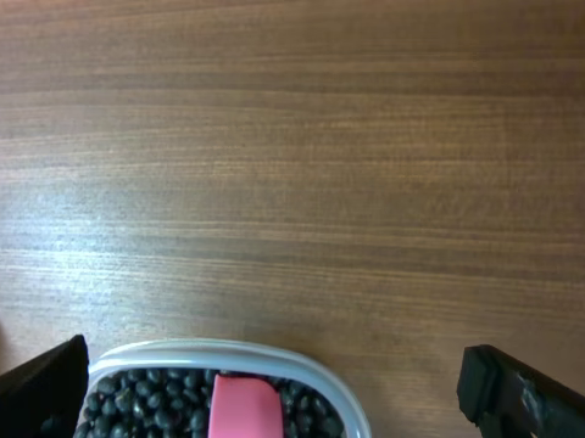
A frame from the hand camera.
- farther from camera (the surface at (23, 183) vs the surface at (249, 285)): surface at (23, 183)
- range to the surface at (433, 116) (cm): 26.8
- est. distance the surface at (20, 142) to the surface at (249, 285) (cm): 22.9
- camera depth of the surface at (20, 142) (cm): 31.7
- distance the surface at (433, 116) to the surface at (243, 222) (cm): 14.8
